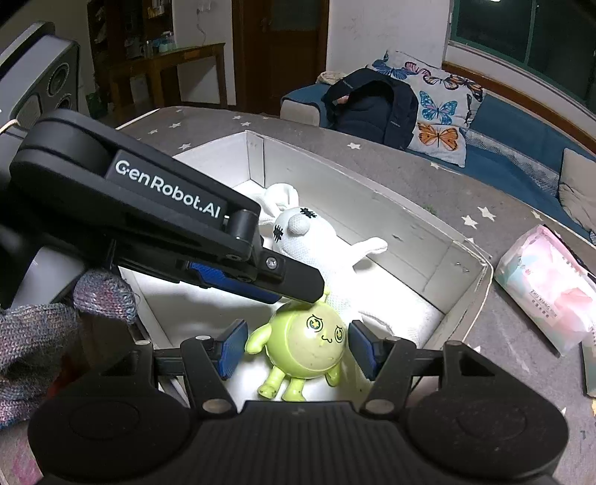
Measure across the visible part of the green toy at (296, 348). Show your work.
Physical span: about 4.0 cm
Edge pixels: (278, 309), (311, 379)
Apparent span = sqrt((311 - 278)^2 + (379 - 309)^2) = 77 px
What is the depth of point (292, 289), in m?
0.129
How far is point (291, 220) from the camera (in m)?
0.206
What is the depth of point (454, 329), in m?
0.149
